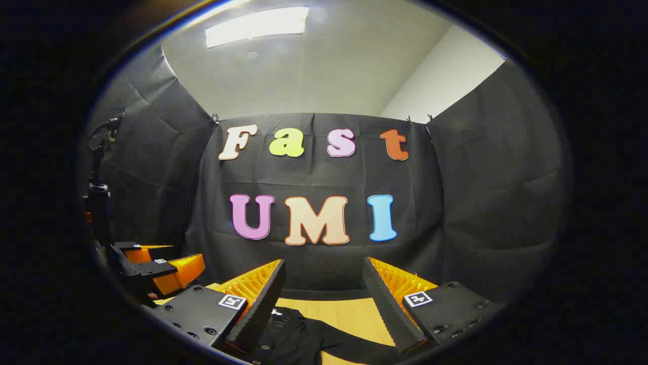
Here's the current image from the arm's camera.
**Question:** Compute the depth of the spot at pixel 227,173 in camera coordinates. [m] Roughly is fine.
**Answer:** Approx. 1.02 m.

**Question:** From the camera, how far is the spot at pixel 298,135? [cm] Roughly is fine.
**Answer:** Approx. 111 cm.

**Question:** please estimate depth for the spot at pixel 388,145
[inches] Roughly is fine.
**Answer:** Approx. 42 in.

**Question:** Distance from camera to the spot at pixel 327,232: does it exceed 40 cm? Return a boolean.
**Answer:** True

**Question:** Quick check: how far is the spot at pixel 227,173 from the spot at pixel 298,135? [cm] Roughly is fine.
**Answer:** Approx. 59 cm.

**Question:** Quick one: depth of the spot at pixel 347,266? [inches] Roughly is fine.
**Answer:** Approx. 34 in.

